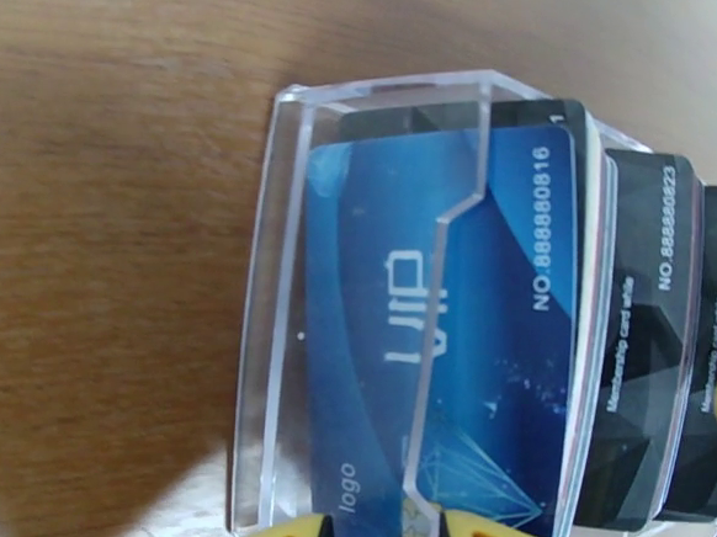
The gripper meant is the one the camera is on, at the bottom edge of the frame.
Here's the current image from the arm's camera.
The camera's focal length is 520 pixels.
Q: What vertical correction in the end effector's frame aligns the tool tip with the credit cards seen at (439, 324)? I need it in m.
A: 0.038 metres up.
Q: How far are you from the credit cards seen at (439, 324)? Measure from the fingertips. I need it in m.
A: 0.040 metres.
